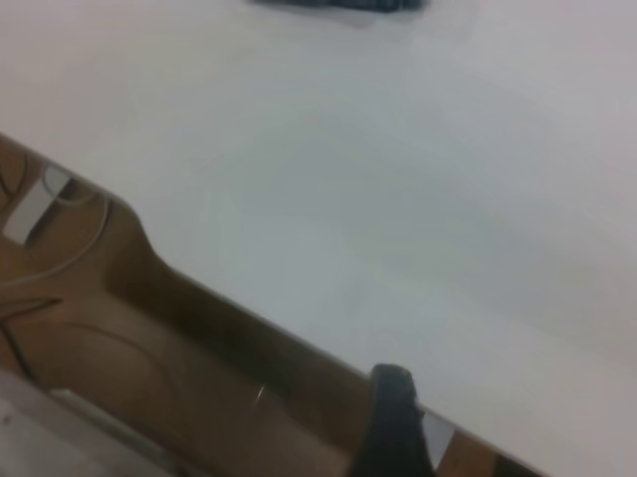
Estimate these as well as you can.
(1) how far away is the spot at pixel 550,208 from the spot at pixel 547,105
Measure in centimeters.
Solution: Close to 8.0 centimeters.
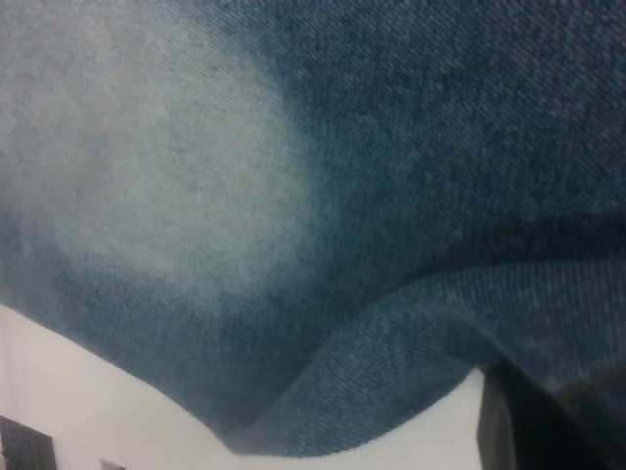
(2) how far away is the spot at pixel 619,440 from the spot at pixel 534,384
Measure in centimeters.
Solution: Close to 1.7 centimeters.
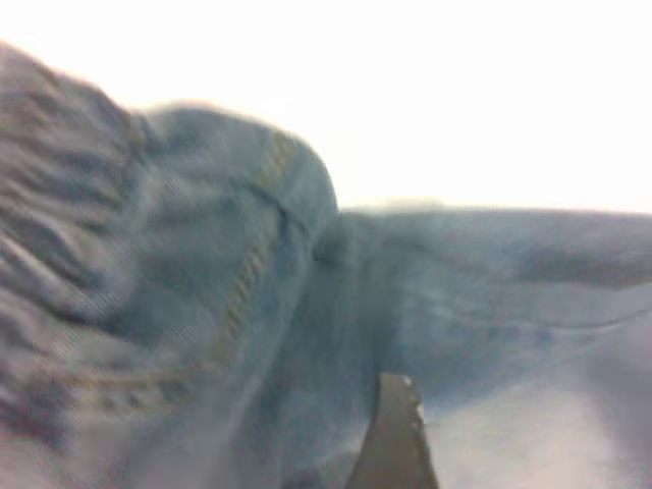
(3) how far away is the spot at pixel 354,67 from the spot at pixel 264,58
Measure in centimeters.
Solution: Close to 7.2 centimeters.
